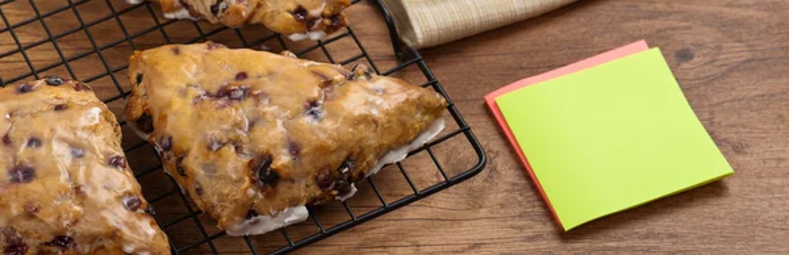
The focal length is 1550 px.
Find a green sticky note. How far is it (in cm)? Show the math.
Location: (612, 138)
Edge pixels: (509, 125), (719, 151)
Size in pixels = √((719 − 509)² + (151 − 125)²) = 212 px
True size ≈ 9.0 cm
Distance from the camera = focal length × true size / size in pixels = 1550 × 9.0 / 212 = 65.8 cm
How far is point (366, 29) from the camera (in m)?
0.680
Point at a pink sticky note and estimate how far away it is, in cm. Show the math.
Location: (550, 76)
Edge pixels: (509, 139), (642, 40)
Size in pixels = √((642 − 509)² + (139 − 40)²) = 166 px
True size ≈ 7.4 cm
Distance from the camera = focal length × true size / size in pixels = 1550 × 7.4 / 166 = 69.1 cm
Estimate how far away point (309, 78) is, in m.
0.596
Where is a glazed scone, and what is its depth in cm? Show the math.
Location: (272, 129)
Edge pixels: (125, 116), (435, 134)
Size in pixels = √((435 − 125)² + (134 − 116)²) = 311 px
True size ≈ 11.8 cm
Distance from the camera = focal length × true size / size in pixels = 1550 × 11.8 / 311 = 58.8 cm
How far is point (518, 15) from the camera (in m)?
0.687
